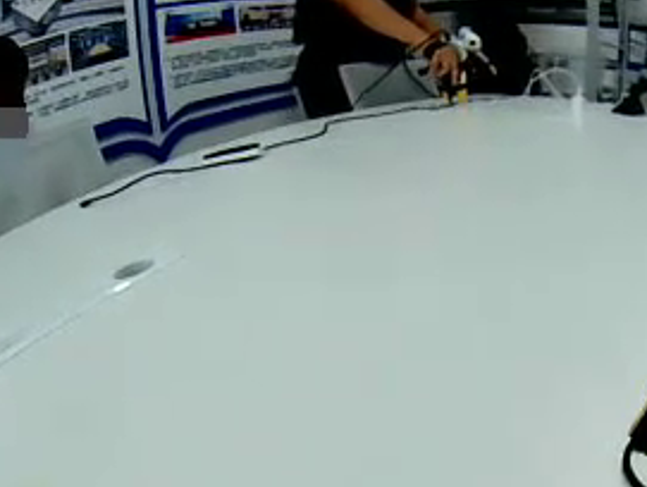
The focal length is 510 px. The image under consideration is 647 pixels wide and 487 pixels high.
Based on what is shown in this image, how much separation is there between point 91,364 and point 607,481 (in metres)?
0.30

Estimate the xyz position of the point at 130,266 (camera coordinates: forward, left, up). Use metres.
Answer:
(0.460, 0.185, -0.012)

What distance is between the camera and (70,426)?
0.24 metres

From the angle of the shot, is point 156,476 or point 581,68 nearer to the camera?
point 156,476

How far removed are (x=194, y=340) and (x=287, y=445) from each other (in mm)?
123

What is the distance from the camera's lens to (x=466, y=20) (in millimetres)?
2653

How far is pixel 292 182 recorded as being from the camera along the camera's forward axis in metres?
0.65

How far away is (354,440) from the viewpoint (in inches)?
7.74

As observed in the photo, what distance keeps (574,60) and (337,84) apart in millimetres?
1439

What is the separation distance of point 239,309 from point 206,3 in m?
2.27

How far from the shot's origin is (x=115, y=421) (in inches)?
9.42

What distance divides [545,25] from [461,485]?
391.3 cm

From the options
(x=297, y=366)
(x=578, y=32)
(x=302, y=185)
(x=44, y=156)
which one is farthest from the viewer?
(x=578, y=32)

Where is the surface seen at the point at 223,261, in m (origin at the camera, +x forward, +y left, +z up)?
(0.420, 0.084, -0.012)

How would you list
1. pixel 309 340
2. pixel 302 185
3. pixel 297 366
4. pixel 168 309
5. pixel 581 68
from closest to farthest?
pixel 297 366, pixel 309 340, pixel 168 309, pixel 302 185, pixel 581 68

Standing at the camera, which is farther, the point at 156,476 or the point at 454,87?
the point at 454,87

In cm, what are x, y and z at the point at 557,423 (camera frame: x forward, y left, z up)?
(18.2, -9.6, -7.3)

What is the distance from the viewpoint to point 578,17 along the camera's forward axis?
288.6 cm

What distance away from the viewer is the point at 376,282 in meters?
0.33

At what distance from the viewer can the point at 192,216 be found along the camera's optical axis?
22.99 inches

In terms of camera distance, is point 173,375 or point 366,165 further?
point 366,165

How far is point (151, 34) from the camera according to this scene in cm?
204.7

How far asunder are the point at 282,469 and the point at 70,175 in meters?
0.97
